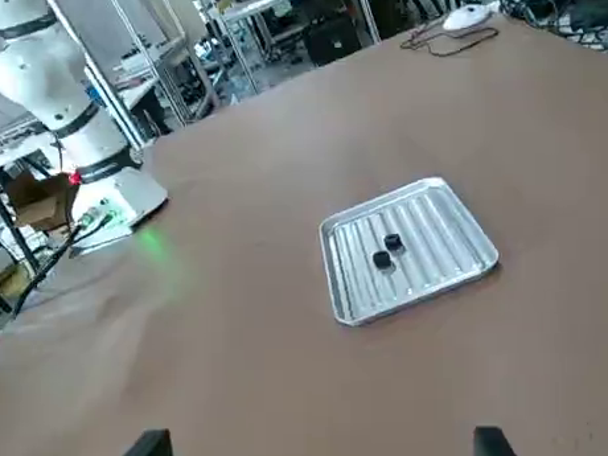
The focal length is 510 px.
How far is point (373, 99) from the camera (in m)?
1.215
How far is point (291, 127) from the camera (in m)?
1.268
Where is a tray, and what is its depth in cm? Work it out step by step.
Location: (447, 251)
Edges: (328, 277), (473, 219)
Span in the image = sqrt((473 - 328)^2 + (277 - 219)^2) = 156 px
Physical span: about 19.8 cm
Distance = focal length * physical span / span in the image = 510 * 19.8 / 156 = 64.7 cm
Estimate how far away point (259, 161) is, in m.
1.154
